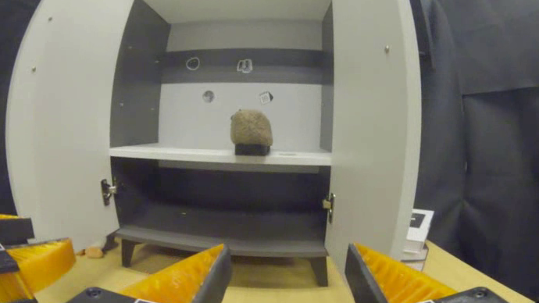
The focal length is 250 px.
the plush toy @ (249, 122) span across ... 3in
